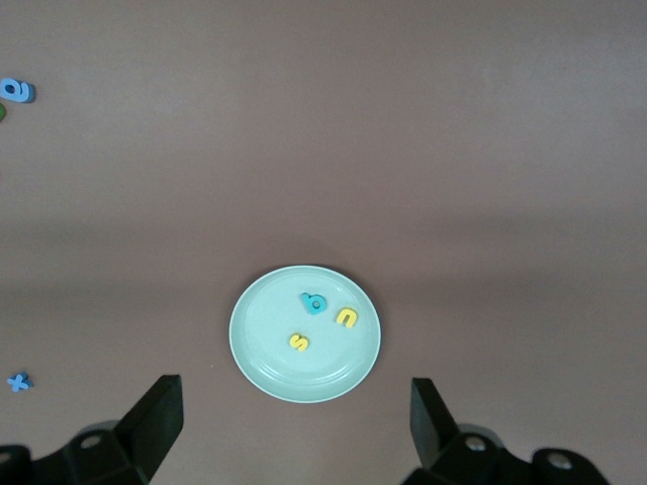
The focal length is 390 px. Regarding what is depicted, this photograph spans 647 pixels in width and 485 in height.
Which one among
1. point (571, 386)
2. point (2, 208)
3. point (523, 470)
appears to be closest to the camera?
point (523, 470)

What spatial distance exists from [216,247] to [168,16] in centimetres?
27.3

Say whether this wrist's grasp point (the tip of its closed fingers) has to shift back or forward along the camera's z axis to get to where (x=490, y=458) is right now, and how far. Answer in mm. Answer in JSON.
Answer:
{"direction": "back", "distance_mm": 65}

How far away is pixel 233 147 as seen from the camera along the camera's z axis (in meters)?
0.475

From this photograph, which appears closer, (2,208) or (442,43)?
(442,43)

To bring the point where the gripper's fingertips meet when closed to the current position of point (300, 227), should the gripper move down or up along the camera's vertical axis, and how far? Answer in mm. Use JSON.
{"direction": "up", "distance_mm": 80}

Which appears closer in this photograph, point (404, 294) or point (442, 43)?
point (442, 43)

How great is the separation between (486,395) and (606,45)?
0.468m

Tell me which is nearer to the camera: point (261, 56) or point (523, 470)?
point (523, 470)

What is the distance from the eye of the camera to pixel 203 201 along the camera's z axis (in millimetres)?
492

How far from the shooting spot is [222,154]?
47.7 cm

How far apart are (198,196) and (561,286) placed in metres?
0.488

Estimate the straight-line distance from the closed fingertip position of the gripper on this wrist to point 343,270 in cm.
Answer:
35.2

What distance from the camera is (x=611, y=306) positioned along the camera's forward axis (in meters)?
0.523

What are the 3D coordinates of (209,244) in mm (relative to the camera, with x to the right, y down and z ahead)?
(-150, 0, 506)

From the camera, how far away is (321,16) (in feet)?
1.438

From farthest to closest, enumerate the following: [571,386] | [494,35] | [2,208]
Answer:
[571,386] > [2,208] > [494,35]

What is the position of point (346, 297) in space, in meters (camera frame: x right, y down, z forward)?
(0.027, 0.071, 0.517)

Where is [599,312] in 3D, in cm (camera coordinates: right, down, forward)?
(37.2, 9.3, 52.6)

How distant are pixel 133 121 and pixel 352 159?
0.268 m

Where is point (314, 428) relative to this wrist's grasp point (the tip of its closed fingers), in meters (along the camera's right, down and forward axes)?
(-0.006, 0.214, 0.412)

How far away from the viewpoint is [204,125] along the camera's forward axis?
0.469 metres

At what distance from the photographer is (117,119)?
46.8 cm

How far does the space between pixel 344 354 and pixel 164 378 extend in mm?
417

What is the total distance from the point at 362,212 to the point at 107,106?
13.12 inches

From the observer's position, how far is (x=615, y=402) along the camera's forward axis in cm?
56.0

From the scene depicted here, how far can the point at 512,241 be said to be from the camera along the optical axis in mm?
502
